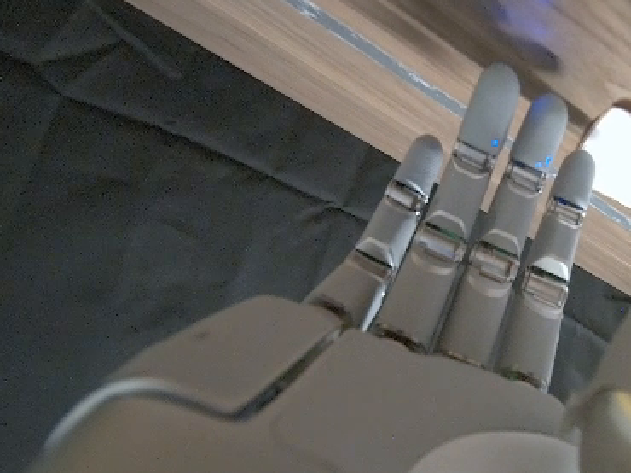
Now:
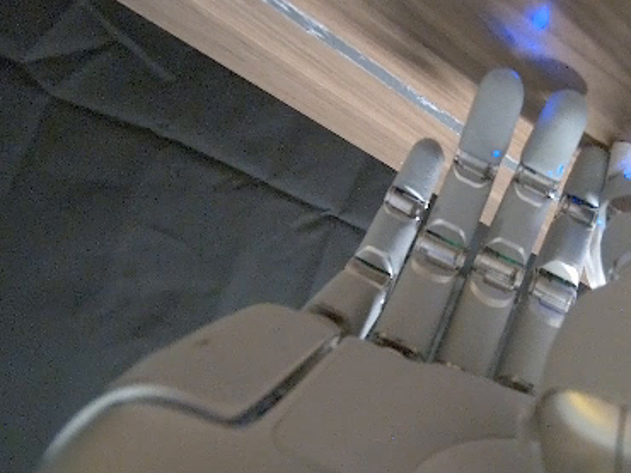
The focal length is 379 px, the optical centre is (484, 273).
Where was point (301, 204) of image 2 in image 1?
[305, 196]
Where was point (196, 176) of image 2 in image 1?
[202, 171]
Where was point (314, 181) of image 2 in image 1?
[317, 174]
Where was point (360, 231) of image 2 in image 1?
[363, 223]
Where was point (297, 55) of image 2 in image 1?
[293, 40]
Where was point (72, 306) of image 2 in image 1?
[86, 300]
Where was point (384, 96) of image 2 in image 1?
[378, 77]
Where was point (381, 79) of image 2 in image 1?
[374, 58]
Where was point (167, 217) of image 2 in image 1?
[175, 212]
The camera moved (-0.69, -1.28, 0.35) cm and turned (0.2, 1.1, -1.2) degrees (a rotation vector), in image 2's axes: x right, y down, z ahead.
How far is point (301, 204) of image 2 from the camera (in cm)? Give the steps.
In image 1: (305, 196)
Lens distortion: small, but non-square pixels can throw off triangulation
Estimated depth: about 46.2 cm
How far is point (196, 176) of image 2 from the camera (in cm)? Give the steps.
In image 1: (202, 171)
Lens distortion: small, but non-square pixels can throw off triangulation
Estimated depth: about 42.3 cm
